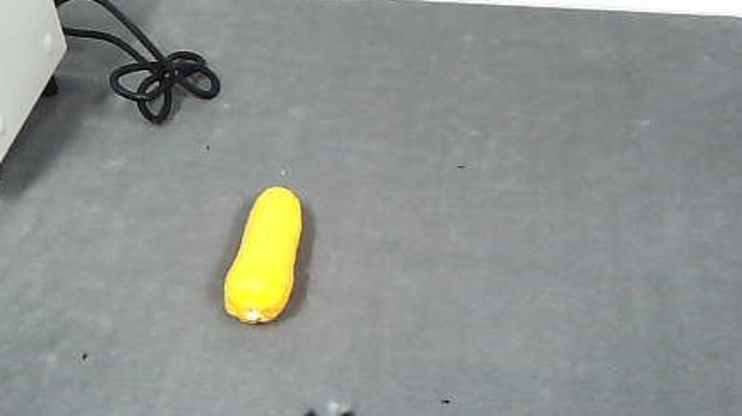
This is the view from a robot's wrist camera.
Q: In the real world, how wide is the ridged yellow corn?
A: Around 4.0 centimeters
